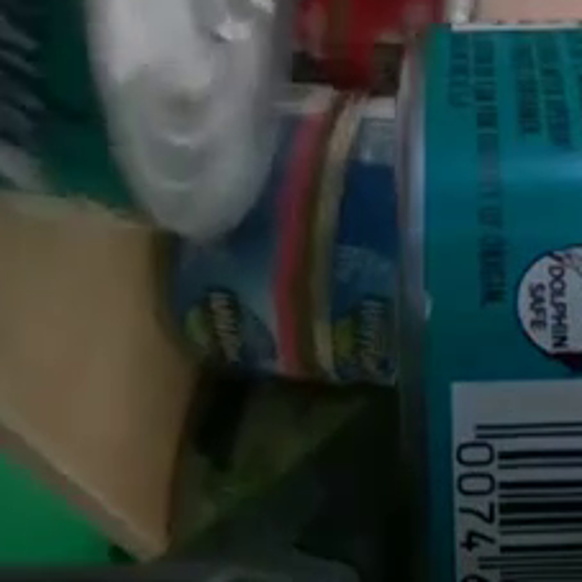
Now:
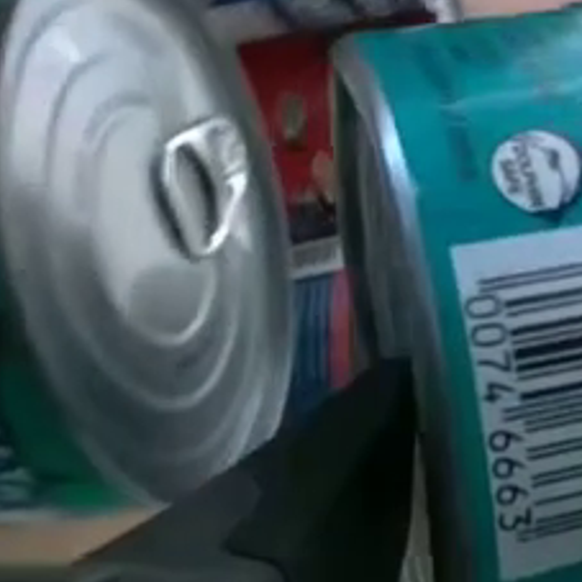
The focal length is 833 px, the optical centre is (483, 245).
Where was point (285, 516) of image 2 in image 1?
on the gripper
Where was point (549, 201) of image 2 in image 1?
moved
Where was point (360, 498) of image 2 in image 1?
on the gripper
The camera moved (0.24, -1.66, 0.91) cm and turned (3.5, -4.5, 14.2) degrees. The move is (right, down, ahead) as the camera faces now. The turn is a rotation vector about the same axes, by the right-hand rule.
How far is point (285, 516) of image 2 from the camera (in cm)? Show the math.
Match in image 1: it moves with the camera, so can't triangulate
Estimated depth ≈ 6.4 cm
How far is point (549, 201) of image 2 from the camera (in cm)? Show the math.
Match in image 1: it moved, so can't triangulate
Estimated depth ≈ 7.7 cm
